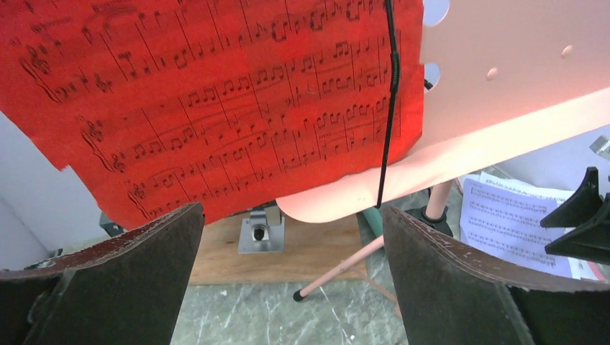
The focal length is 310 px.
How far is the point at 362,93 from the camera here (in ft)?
0.613

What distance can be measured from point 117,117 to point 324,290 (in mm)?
544

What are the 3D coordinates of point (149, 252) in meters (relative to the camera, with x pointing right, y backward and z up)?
(-0.049, -0.099, -0.025)

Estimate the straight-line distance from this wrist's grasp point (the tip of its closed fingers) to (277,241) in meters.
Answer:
0.558

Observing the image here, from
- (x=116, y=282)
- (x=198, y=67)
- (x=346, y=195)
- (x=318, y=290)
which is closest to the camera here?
(x=116, y=282)

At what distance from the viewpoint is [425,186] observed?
0.695 feet

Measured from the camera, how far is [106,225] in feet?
1.171

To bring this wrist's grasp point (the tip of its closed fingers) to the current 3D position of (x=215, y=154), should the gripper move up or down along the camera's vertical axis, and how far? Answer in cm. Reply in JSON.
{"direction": "up", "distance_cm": 2.9}

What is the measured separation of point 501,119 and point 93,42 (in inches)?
10.66

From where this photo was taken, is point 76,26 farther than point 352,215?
No

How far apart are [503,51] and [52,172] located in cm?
77.9

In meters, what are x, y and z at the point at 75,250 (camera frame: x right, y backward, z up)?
(-0.534, -0.719, -0.178)

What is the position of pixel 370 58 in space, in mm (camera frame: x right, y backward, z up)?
(37, -175, 66)

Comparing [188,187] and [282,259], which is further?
[282,259]

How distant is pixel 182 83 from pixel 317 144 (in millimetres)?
88

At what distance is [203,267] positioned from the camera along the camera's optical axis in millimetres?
648

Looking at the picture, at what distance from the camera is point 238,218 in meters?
0.746

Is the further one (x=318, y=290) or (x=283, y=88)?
(x=318, y=290)

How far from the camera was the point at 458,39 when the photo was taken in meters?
0.191

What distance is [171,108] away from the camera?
15.7 cm

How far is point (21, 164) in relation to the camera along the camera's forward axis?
0.600 m

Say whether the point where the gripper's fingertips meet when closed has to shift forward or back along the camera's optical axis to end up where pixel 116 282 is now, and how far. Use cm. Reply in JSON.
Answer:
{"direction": "back", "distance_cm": 6.8}

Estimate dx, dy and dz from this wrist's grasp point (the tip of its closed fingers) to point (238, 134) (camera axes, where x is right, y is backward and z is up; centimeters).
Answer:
(-3.2, -2.9, 4.0)

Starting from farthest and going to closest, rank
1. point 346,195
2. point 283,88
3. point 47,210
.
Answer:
point 47,210, point 346,195, point 283,88

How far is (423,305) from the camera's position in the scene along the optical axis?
0.323ft

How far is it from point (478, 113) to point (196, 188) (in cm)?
21.0

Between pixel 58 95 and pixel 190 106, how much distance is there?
0.181 feet
